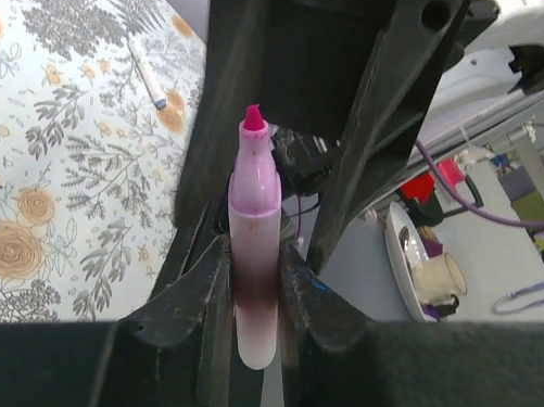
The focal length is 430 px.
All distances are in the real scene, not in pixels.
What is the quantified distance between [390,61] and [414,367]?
0.351ft

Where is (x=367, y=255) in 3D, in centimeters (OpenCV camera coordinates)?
(17.5, 9.6, 79.1)

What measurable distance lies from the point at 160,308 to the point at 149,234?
0.314 metres

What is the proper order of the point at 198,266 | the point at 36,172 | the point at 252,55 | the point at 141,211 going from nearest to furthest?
1. the point at 198,266
2. the point at 252,55
3. the point at 36,172
4. the point at 141,211

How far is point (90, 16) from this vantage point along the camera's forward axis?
0.465 meters

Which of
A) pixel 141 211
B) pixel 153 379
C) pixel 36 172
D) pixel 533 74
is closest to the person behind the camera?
pixel 153 379

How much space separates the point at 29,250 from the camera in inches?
11.35

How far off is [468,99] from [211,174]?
0.419m

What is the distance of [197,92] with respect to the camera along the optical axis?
0.576 meters

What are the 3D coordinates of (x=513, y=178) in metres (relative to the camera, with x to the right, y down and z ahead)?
(1.611, -0.168, 2.869)

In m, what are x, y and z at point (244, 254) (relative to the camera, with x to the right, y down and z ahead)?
(-0.008, 0.014, 0.118)

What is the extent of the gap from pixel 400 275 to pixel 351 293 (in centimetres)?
21.2

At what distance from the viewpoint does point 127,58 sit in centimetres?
48.5

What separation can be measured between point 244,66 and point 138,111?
35.7 cm

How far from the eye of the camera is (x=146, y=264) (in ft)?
1.200

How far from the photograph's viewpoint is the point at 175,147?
0.479 metres

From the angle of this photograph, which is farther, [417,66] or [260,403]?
[260,403]

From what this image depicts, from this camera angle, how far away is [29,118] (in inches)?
13.31

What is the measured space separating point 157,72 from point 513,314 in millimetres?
2377

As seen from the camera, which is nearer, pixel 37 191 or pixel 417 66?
pixel 417 66

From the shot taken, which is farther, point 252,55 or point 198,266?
point 252,55

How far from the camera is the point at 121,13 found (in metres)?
0.517

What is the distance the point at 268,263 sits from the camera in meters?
0.121
